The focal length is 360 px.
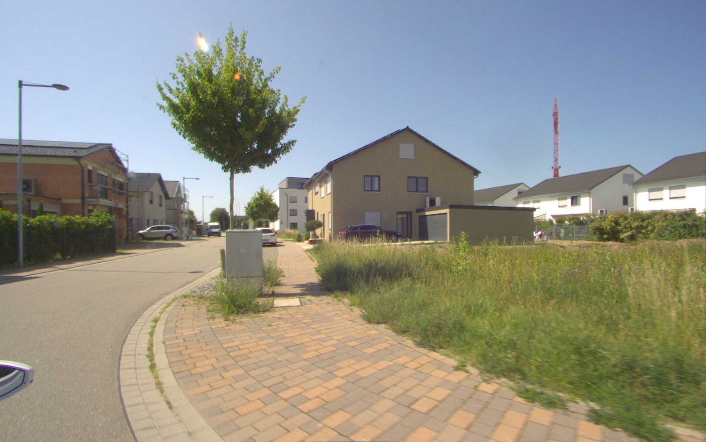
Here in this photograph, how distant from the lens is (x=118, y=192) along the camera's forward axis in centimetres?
2826

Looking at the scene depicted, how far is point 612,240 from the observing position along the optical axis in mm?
30971

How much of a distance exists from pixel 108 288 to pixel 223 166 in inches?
159

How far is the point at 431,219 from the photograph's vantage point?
2835cm

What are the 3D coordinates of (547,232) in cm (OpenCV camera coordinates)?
(2073, 47, 3858)

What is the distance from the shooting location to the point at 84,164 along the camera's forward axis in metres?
25.1

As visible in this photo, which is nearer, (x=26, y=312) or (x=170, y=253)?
(x=26, y=312)

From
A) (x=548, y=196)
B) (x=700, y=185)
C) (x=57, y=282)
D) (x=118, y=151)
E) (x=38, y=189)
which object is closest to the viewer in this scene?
(x=57, y=282)

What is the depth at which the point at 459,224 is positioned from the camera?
25.6 meters

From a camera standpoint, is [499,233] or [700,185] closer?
[499,233]

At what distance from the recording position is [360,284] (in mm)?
7560

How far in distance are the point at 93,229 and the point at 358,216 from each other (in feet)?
57.9

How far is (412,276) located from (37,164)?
90.3 feet

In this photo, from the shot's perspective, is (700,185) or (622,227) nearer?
(622,227)

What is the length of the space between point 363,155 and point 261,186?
15.6 metres

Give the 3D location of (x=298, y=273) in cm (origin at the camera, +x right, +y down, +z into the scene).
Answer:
(-174, 140, 1143)

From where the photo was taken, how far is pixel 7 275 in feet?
34.6

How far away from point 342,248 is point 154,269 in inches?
269

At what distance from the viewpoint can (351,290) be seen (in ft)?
24.9

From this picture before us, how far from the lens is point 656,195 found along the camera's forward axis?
1546 inches

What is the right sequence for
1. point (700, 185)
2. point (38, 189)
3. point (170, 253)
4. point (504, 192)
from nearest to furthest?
point (170, 253) < point (38, 189) < point (700, 185) < point (504, 192)

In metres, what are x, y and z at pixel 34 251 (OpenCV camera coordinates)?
(-12.37, 0.87, 13.99)

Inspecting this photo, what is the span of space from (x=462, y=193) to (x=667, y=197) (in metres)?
24.4
